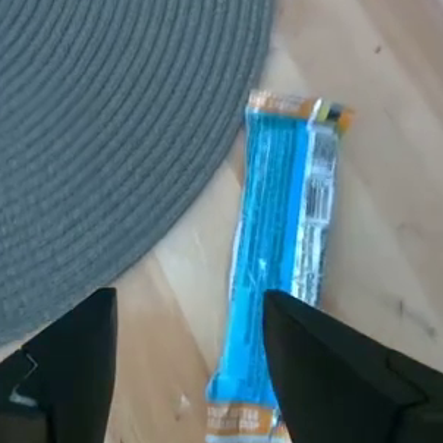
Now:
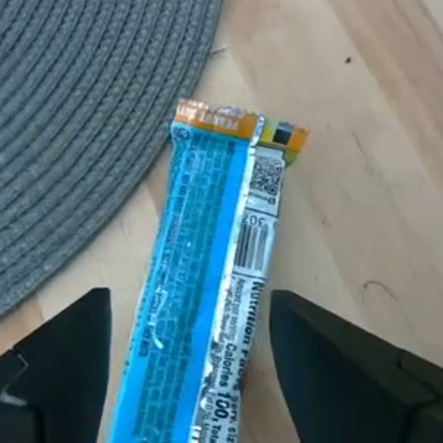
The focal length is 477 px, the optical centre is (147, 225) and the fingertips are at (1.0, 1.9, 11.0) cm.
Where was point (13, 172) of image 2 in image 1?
[124, 155]
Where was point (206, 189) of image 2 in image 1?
[280, 160]
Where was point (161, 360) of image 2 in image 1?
[259, 289]
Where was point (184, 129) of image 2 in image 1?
[256, 114]
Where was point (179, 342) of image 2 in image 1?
[272, 275]
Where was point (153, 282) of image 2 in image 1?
[247, 232]
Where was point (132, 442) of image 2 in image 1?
[245, 347]
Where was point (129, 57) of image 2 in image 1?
[204, 57]
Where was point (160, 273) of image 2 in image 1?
[252, 225]
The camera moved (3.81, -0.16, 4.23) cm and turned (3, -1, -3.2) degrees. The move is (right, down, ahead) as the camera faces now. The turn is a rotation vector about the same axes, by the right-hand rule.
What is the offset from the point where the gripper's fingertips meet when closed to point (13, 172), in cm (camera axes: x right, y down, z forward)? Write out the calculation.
In image 1: (124, 155)
Lens distortion: small
With the camera's turn undone = (124, 155) rotated by (-3, 1, 3.2) degrees = (136, 179)
Shift in x = 136 - 13 = 123 px
Pixels from centre = 136 - 147 = -11 px
Depth = (focal length * move right - pixels from centre * move ahead) / shift = (477 * 3.81 - (-11) * 4.23) / 123 = (1817.37 - (-46.53)) / 123 = 1863.9 / 123 = 15.2 cm
Right of the camera = (x - centre x) * depth / focal length = (13 - 147) * 15.2 / 477 = -4.3 cm
Down from the camera = (y - centre y) * depth / focal length = (172 - 225) * 15.2 / 477 = -1.7 cm
Offset = (right, down, depth) - fingertips = (-4.3, -1.7, 15.2) - (1.0, 1.9, 11.0) = (-5.3, -3.6, 4.2) cm
Would the fingertips close on that exact spot? no
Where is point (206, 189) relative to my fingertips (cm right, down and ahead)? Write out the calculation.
In image 1: (280, 160)
Lens distortion: small
With the camera's turn undone = (280, 160) rotated by (-3, 1, 3.2) degrees = (291, 193)
Shift in x = 291 - 206 = 85 px
Pixels from centre = 291 - 147 = 144 px
Depth = (focal length * move right - pixels from centre * move ahead) / shift = (477 * 3.81 - 144 * 4.23) / 85 = (1817.37 - 609.12) / 85 = 1208.25 / 85 = 14.2 cm
Right of the camera = (x - centre x) * depth / focal length = (206 - 147) * 14.2 / 477 = 1.8 cm
Down from the camera = (y - centre y) * depth / focal length = (189 - 225) * 14.2 / 477 = -1.1 cm
Offset = (right, down, depth) - fingertips = (1.8, -1.1, 14.2) - (1.0, 1.9, 11.0) = (0.8, -3.0, 3.2) cm
Would the fingertips close on that exact spot? no
